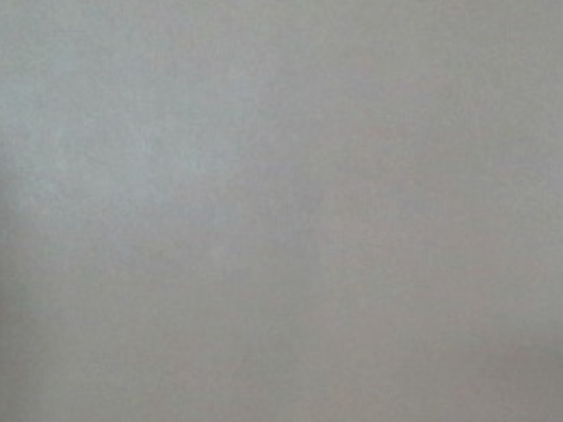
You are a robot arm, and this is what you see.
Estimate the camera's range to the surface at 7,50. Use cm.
Estimated at 63.1 centimeters.
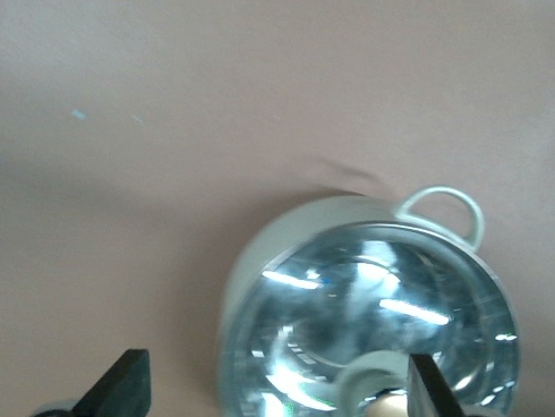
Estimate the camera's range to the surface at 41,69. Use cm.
Estimated at 42.2 centimeters.
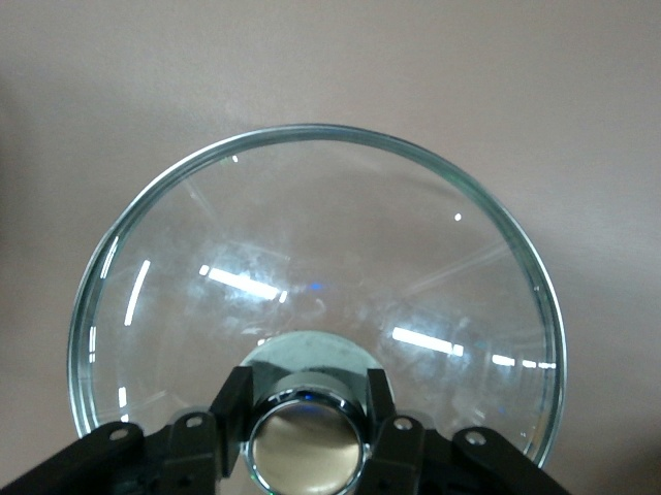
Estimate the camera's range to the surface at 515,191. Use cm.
Estimated at 31.2 centimeters.
